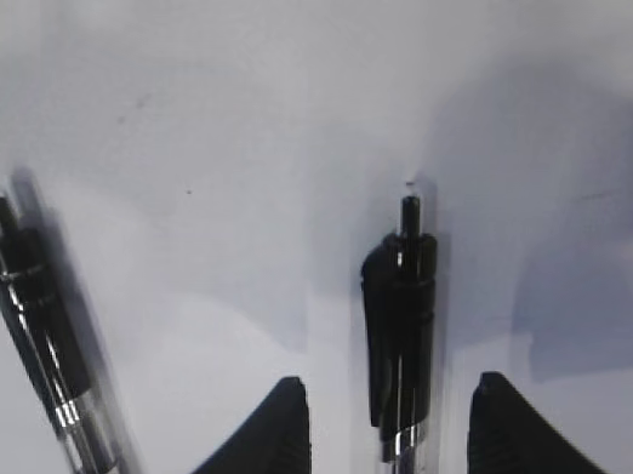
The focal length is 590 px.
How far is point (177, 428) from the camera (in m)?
0.16
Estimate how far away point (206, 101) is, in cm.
12.3
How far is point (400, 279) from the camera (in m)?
0.12
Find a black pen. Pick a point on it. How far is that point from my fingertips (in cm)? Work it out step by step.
Where the fingertips would meet: at (384, 393), depth ~ 12.1 cm
Black pen: at (401, 400), depth ~ 13.2 cm
Forward = object depth - fingertip depth = 13.2 - 12.1 = 1.1 cm
Right of the fingertips ~ 0.4 cm
Down from the fingertips ~ 0.4 cm
Straight-line distance = sqrt(forward**2 + right**2 + down**2) = sqrt(1.1**2 + 0.4**2 + 0.4**2) = 1.2 cm
